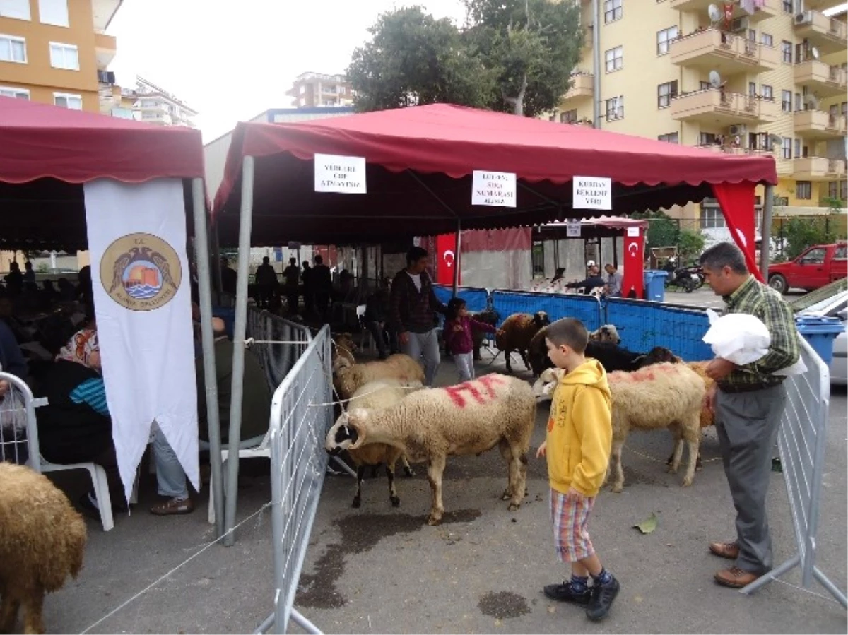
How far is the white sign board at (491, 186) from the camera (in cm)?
472.3
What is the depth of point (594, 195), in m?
5.05
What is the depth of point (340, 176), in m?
4.22
